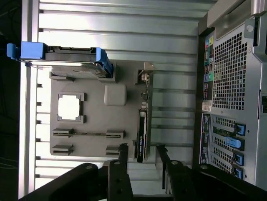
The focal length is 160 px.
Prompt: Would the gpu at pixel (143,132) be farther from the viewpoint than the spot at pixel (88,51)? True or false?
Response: True.

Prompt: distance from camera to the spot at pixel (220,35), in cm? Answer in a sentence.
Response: The depth is 28.8 cm.

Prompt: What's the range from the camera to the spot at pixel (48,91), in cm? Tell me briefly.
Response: Estimated at 35.9 cm.

